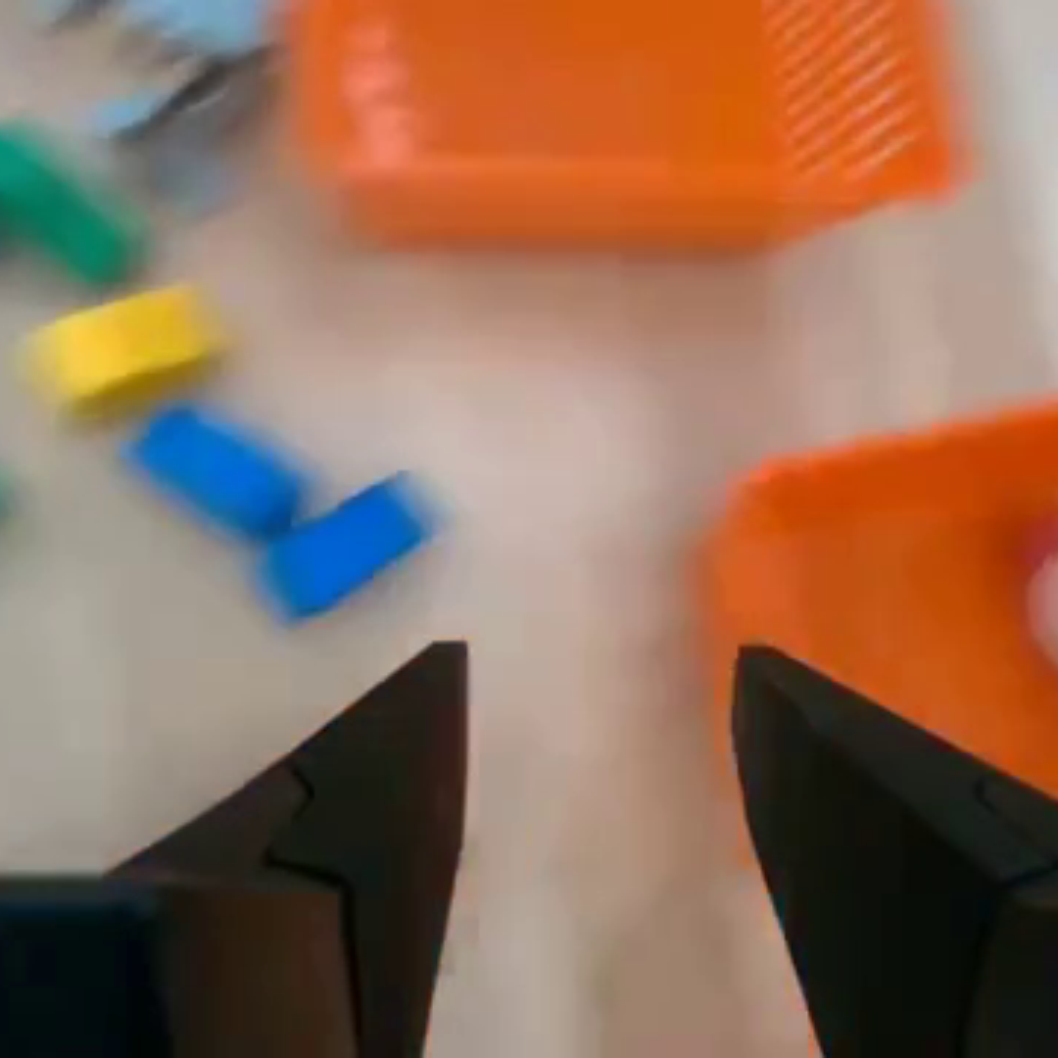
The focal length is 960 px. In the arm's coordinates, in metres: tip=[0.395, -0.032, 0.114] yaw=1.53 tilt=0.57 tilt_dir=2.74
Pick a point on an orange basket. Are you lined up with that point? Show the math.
Orange basket: at (568, 121)
Going straight down, the gripper lands at: (452, 689)
Gap right in the image ≈ 0.027 m
Gap up in the image ≈ 0.151 m
Image right, in the arm's axes = (cos(yaw), sin(yaw)) = (cos(1.53), sin(1.53)) = (0.041, 0.999)
Image up, in the arm's axes = (-sin(yaw), cos(yaw)) = (-0.999, 0.041)
Move = gap right * image right + gap up * image up = 0.027 * (0.041, 0.999) + 0.151 * (-0.999, 0.041) = (-0.150, 0.033) m
New position = tip + move = (0.395, -0.032) + (-0.150, 0.033) = (0.245, 0.001) m
Distance to move = sqrt((-0.150)^2 + 0.033^2) = 0.154 m
Lined up (within 0.02 m)? 0.154 >= 0.02, so no
